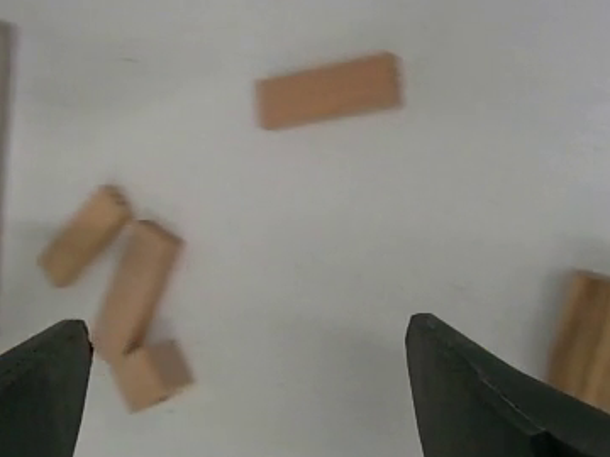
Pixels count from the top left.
- The small block @ [353, 87] — how far ahead of the fingertips along the approach axis?
- About 7.2 inches.
- Where is the grained block @ [604, 310] left-right relative to the gripper fingers, and how far?
- Something like 5.3 inches to the right.
- Left/right offset of the small block @ [353, 87] with respect to the end effector?
- Estimate: 1.8 inches to the right.
- Tell me the along-axis distance from the gripper's tips to the grained block @ [604, 310].
- 2.5 inches.
